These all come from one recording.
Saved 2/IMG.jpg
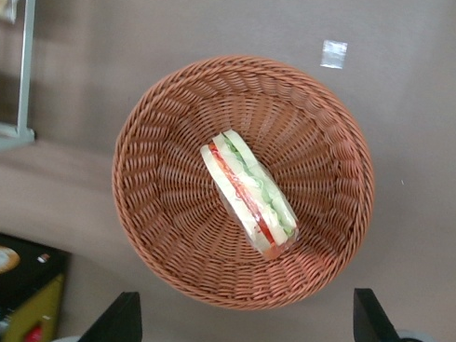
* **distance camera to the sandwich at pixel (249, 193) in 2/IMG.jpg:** 36.3 cm
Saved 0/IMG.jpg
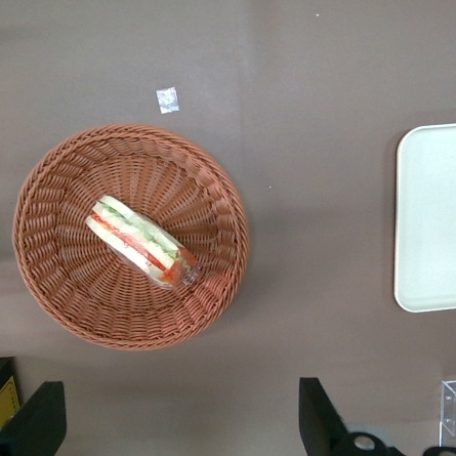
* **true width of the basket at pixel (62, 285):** 29.5 cm
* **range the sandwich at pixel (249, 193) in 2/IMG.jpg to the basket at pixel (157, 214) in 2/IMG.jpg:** 15.4 cm
